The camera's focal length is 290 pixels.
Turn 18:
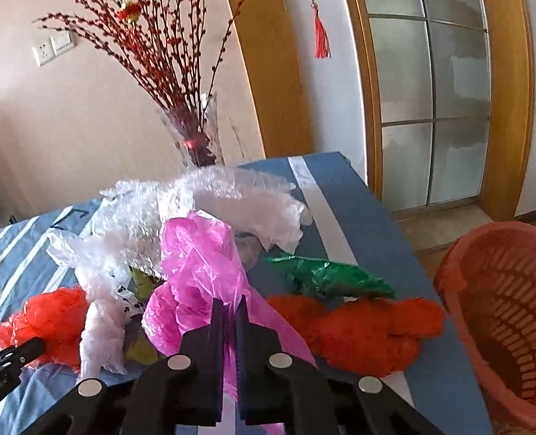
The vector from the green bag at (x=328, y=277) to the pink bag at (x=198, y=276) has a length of 0.112m.
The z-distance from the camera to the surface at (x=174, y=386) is 0.066m.
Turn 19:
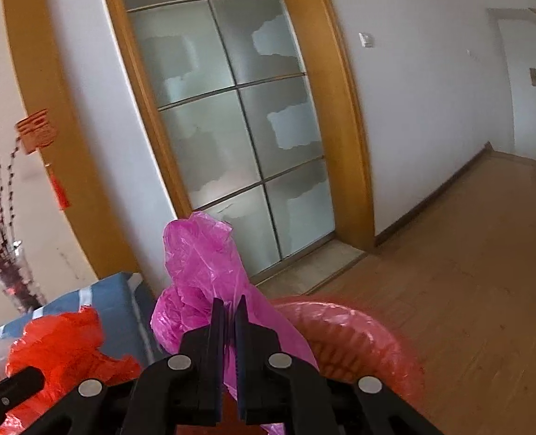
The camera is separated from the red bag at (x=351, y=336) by 0.357m.
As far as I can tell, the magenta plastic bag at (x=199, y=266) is 0.131m from the camera.
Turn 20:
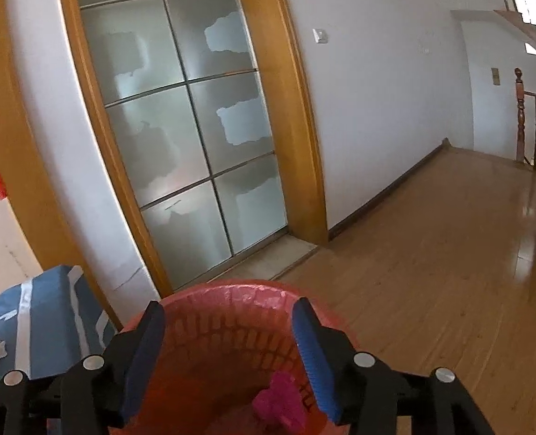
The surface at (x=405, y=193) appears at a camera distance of 2.201m.
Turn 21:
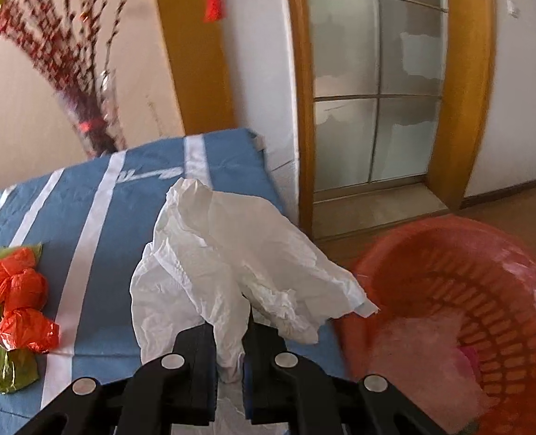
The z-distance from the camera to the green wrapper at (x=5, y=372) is 0.134m.
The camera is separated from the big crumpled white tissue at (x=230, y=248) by 0.094m.
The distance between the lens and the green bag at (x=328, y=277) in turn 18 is 0.209m.
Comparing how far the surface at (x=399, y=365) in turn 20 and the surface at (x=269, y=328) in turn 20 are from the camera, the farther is the surface at (x=399, y=365) in turn 20.
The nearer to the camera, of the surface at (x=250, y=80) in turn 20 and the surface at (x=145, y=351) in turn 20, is the surface at (x=145, y=351) in turn 20.
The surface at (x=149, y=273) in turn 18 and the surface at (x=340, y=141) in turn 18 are 0.856m apart.
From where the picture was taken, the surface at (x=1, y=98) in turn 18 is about 0.678m away.
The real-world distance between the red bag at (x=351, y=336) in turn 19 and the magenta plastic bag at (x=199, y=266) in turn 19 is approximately 0.301m.
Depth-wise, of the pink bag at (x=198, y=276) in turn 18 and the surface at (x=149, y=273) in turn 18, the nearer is the pink bag at (x=198, y=276) in turn 18.
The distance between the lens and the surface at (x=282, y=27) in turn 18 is 0.720m.
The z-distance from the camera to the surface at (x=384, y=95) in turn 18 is 1.157m.
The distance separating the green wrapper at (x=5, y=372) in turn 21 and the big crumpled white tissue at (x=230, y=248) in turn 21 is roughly 0.233m.
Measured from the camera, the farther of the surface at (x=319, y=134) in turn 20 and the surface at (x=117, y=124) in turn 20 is the surface at (x=319, y=134) in turn 20.
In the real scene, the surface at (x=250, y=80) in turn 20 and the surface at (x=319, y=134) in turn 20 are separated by 0.487m, point to point.
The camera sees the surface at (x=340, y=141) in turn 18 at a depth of 0.960m.
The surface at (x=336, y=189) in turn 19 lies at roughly 1.716m from the camera.
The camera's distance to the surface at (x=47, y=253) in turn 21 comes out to 0.260m.
